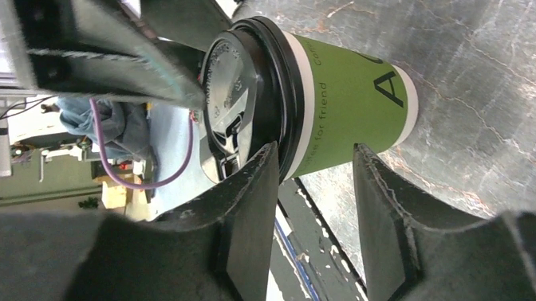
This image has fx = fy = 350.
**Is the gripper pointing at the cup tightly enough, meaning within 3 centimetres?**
Yes

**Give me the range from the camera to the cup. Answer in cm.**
Roughly 15.9 centimetres

